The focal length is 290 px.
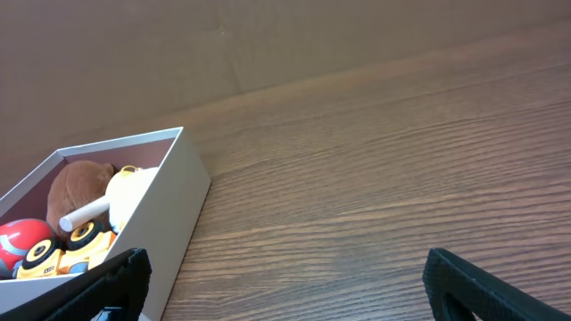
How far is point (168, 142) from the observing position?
1.210ft

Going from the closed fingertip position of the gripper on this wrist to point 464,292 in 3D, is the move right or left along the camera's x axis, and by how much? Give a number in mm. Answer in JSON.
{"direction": "right", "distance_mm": 47}

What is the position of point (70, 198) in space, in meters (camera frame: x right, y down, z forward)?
(-0.230, 0.042, 0.310)

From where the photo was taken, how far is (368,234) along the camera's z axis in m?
0.278

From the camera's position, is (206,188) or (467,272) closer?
(467,272)

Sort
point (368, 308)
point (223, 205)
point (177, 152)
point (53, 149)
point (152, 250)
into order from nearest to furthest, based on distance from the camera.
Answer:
point (368, 308) < point (152, 250) < point (177, 152) < point (223, 205) < point (53, 149)

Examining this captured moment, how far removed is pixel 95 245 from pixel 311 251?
0.202m

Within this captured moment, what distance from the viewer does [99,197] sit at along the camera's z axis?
12.66 inches

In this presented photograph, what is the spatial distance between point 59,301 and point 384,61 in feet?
2.023

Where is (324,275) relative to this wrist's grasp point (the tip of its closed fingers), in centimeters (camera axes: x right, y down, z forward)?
(3.7, 6.9, 16.1)

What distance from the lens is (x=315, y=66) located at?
0.589 meters

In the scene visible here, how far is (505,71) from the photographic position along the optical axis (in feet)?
1.457

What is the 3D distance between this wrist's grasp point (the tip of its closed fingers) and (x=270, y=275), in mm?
189

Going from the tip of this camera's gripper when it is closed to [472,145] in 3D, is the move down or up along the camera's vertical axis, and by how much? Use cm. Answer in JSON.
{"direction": "up", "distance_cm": 5.1}

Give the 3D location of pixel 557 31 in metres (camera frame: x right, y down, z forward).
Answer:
(0.482, -0.225, 0.506)

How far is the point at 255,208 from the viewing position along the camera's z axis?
341 mm

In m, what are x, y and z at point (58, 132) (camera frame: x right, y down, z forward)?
(-0.516, -0.062, 0.659)

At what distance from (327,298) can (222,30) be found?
49.3cm

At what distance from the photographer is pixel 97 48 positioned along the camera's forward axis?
55.3 centimetres

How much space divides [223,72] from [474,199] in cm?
48.9

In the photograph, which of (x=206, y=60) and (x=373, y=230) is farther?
(x=206, y=60)

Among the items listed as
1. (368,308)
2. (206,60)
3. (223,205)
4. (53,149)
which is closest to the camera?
(368,308)

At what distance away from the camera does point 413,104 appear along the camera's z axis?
0.432 m

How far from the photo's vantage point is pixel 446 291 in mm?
82

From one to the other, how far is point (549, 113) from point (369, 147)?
0.215 meters

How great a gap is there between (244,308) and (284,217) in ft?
0.335

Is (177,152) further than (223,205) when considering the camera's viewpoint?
No
